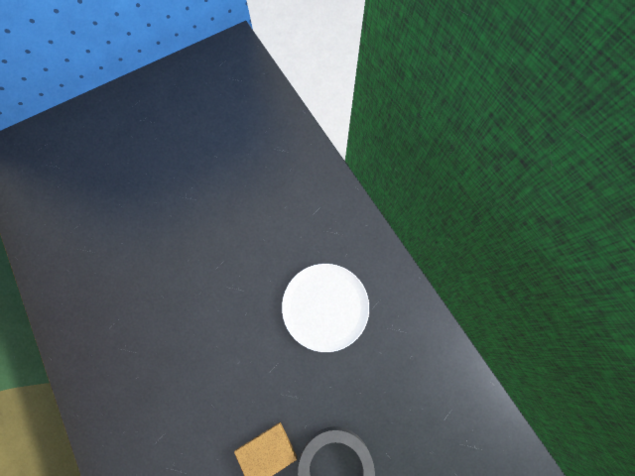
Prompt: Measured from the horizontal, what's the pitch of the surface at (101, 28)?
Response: 90 deg

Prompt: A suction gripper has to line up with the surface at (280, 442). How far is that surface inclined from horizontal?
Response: 1 deg

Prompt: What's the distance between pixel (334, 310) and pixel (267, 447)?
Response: 219 mm

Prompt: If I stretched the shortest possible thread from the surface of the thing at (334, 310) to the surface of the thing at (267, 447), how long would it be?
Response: 113 mm

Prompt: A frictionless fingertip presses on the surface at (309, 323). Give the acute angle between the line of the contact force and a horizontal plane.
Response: 90 deg

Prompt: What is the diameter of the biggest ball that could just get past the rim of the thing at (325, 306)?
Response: 139 mm

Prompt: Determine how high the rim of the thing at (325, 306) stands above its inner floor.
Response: 8 mm

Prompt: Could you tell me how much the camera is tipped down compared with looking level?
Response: 73 deg

